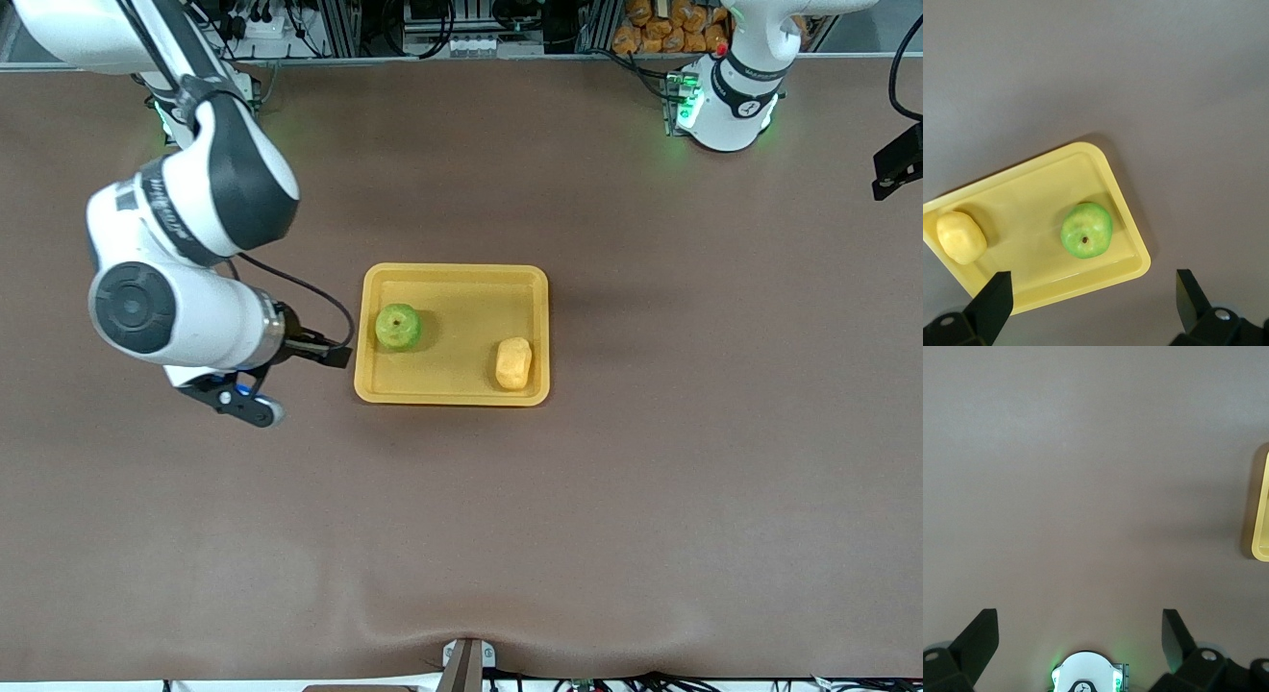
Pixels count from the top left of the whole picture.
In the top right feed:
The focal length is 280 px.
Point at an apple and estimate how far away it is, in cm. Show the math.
Location: (1087, 229)
Endpoints: (1082, 258), (1091, 202)
Size in the image = √((1091 - 1082)² + (258 - 202)²) = 57 px
Real size ≈ 8.3 cm
Distance = focal length × real size / size in the image = 280 × 8.3 / 57 = 40.8 cm
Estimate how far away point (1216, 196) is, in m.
0.451
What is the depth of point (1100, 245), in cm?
40.7
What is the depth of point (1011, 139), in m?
0.412
